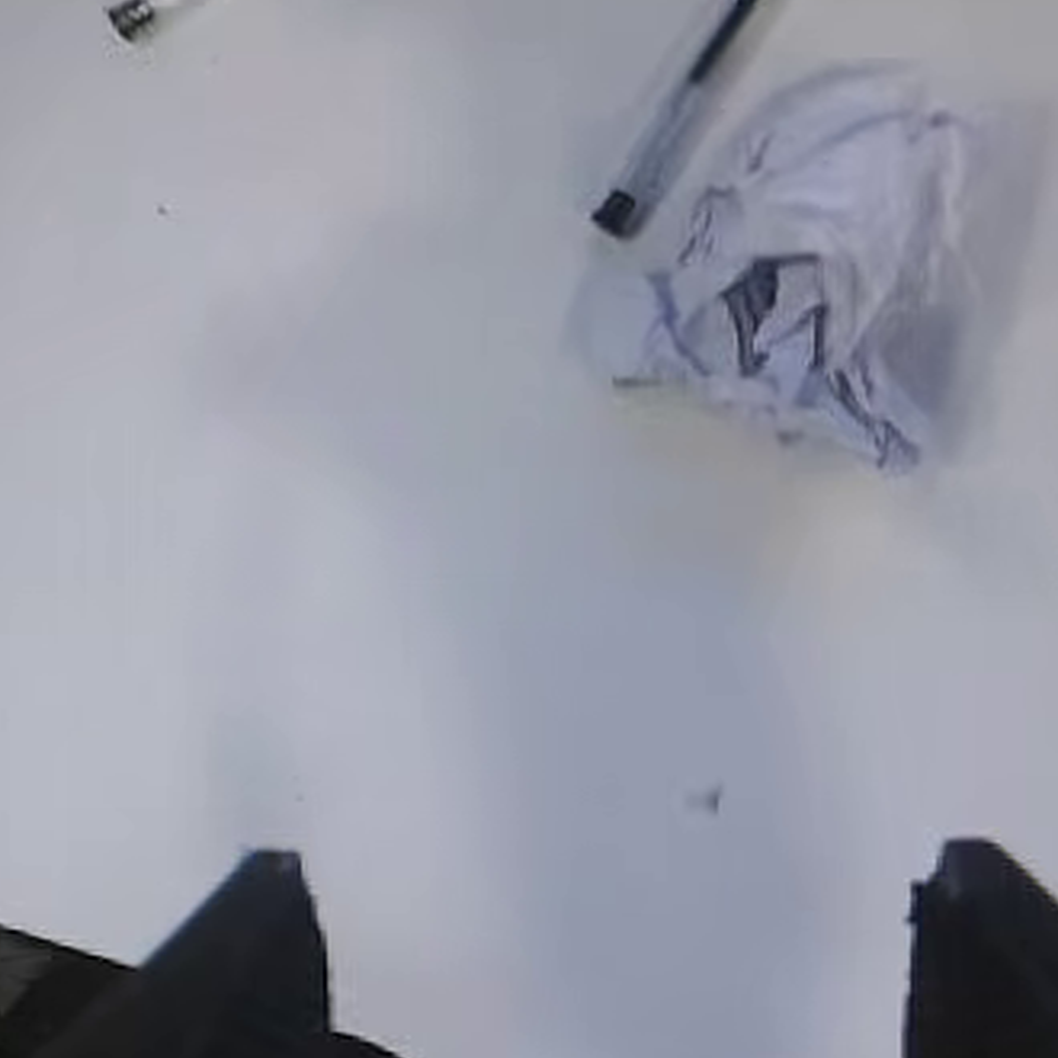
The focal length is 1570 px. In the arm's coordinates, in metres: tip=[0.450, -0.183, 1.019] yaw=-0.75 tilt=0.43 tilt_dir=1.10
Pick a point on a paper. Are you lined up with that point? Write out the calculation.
Paper: pixel (809, 270)
Spot straight below the gripper: (716, 664)
Error right in the picture ≈ 0.021 m
Error up in the picture ≈ 0.081 m
Picture right, in the arm's axes = (cos(yaw), sin(yaw)) = (cos(-0.75), sin(-0.75)) = (0.732, -0.682)
Picture up, in the arm's axes = (-sin(yaw), cos(yaw)) = (0.682, 0.732)
Move = error right × picture right + error up × picture up = 0.021 × (0.732, -0.682) + 0.081 × (0.682, 0.732) = (0.071, 0.045) m
New position = tip + move = (0.450, -0.183) + (0.071, 0.045) = (0.521, -0.138) m
Distance to move = √(0.071² + 0.045²) = 0.084 m
Lined up (within 0.02 m)? 0.084 ≥ 0.02, so no
